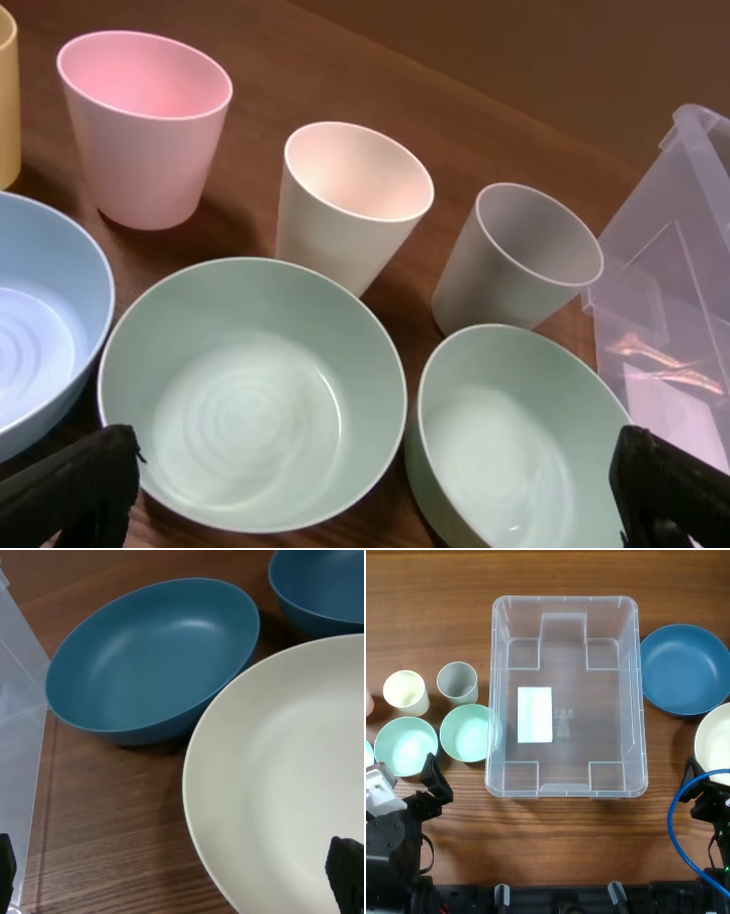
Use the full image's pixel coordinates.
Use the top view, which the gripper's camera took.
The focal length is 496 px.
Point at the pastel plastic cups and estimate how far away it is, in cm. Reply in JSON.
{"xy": [140, 123], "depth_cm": 21.5}
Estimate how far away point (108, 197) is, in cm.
26.0
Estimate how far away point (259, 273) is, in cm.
23.3
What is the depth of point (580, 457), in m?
0.26
